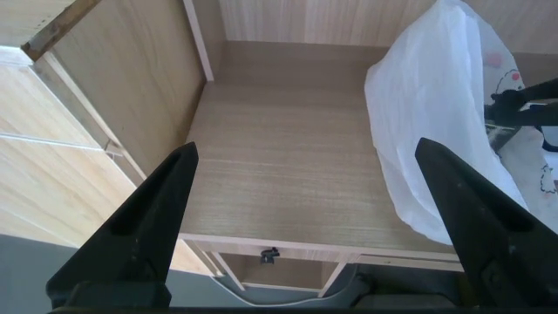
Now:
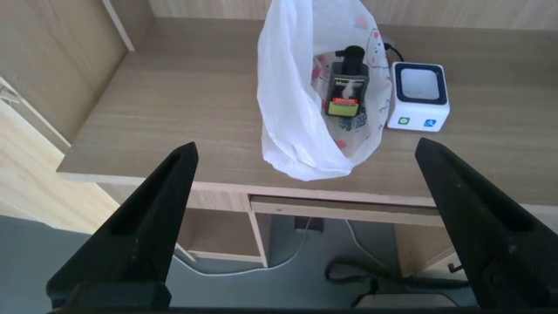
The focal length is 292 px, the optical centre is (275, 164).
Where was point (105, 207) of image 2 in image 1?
hidden
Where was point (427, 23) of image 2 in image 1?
[528, 48]
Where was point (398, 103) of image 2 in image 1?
[545, 153]
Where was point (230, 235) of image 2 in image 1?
[284, 264]
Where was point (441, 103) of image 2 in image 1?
out of view
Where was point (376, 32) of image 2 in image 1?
[515, 74]
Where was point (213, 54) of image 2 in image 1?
[300, 84]
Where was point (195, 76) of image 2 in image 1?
[288, 111]
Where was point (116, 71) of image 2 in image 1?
[195, 103]
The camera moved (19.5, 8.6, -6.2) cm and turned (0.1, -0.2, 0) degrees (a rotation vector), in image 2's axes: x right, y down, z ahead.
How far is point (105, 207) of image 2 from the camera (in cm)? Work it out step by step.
Same point in image 1: hidden, so can't triangulate
Estimated depth: about 79.0 cm
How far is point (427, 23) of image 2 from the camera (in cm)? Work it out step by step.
Same point in image 1: (528, 48)
Lens distortion: small
With the camera's turn undone = (528, 48) rotated by (-0.1, 0.2, 0) degrees = (530, 48)
Parallax in x = 530 - 427 = 103 px
Pixels from centre = 530 - 275 = 255 px
Depth = (focal length * move right - pixels from centre * move ahead) / parallax = (292 * 19.5 - 255 * (-6.2)) / 103 = (5694 - (-1581)) / 103 = 7275 / 103 = 70.6 cm
